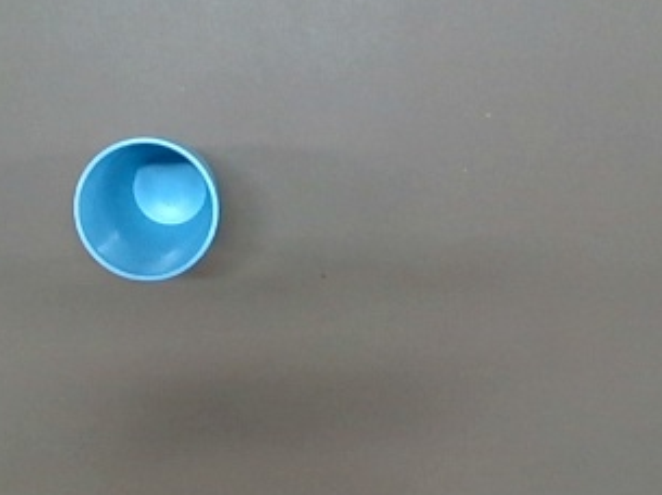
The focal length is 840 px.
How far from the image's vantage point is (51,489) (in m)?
0.59

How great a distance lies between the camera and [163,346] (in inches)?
22.72

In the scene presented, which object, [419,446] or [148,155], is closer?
[148,155]

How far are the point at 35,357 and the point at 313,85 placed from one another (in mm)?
264

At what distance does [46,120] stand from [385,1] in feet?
0.76

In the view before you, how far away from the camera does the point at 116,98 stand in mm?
540

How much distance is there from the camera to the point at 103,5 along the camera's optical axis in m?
0.53

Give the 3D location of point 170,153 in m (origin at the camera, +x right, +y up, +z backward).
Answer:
(-0.104, 0.061, -0.544)

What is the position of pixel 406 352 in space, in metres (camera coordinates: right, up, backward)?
(0.052, -0.073, -0.587)

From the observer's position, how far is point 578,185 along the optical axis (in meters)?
0.57

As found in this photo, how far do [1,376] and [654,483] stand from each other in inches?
18.68

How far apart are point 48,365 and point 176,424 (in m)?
0.10

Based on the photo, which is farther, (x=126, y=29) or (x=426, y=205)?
(x=426, y=205)

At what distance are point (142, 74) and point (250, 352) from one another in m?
0.20

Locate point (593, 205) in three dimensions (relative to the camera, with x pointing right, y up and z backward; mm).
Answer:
(177, 29, -574)

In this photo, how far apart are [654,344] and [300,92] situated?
303mm

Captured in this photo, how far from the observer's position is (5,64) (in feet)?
1.74

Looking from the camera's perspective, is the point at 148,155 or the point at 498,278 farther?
the point at 498,278

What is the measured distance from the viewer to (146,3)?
0.53 m

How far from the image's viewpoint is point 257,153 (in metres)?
0.55

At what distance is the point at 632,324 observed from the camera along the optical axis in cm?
59.2
